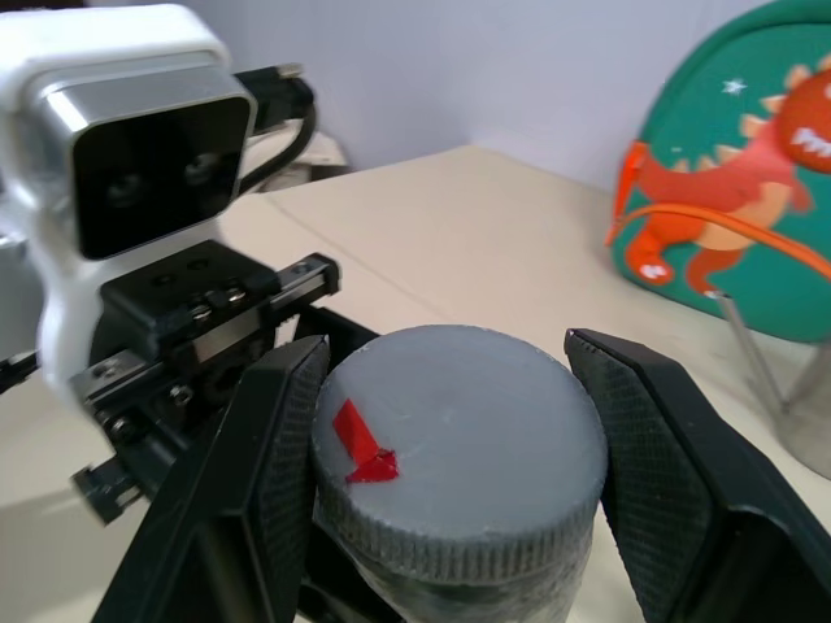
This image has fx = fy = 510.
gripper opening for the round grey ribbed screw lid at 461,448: 0.044 meters
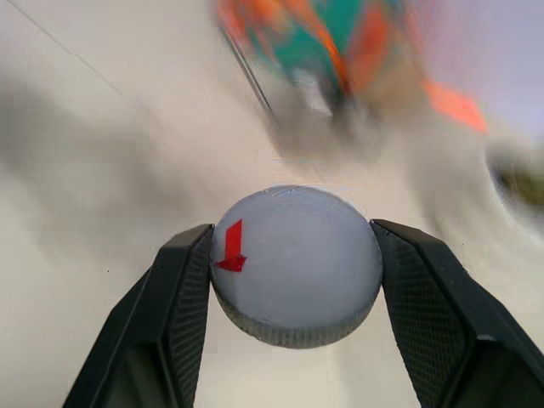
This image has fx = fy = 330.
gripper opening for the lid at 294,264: 0.047 meters
